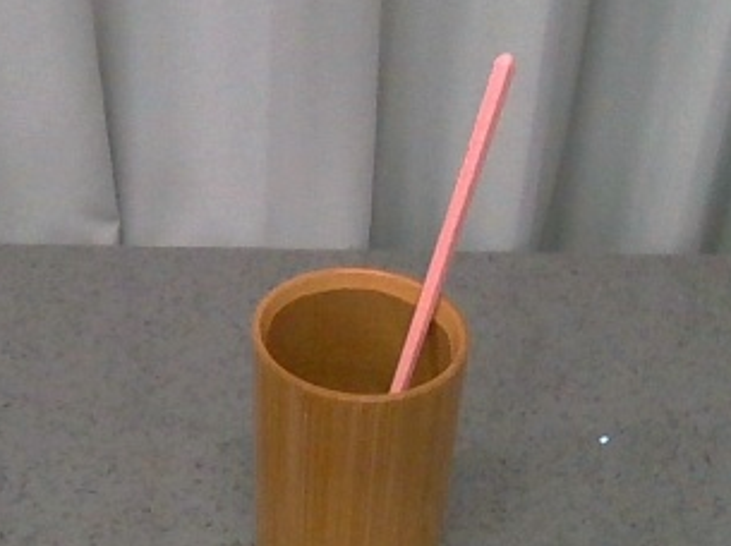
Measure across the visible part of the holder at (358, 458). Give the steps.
Real size ≈ 7.6 cm
Opposite edges: (257, 449), (454, 449)
Size in pixels = 454 − 257 = 197 px
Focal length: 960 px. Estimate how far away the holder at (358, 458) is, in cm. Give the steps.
Depth = focal length × real size ÷ size in pixels = 960 × 7.6 ÷ 197 = 37.0 cm
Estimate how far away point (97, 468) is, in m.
0.48
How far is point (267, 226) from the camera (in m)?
0.64
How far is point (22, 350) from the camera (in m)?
0.56
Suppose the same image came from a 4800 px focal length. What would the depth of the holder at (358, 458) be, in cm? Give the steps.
Depth = focal length × real size ÷ size in pixels = 4800 × 7.6 ÷ 197 = 185.2 cm
